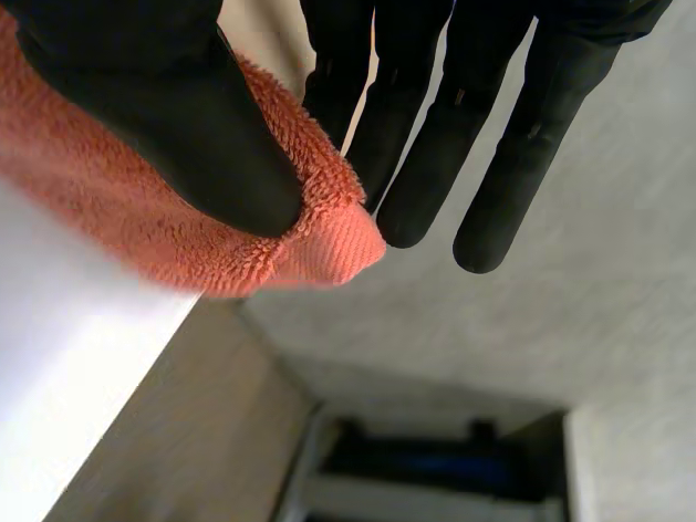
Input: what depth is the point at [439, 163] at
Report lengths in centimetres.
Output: 13.0cm
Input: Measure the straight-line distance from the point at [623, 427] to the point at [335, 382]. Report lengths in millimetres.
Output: 767mm
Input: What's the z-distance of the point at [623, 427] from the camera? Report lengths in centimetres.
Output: 107.6cm
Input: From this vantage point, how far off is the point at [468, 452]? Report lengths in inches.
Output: 51.7in
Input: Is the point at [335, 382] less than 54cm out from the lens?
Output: No
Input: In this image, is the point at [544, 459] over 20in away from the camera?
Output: Yes
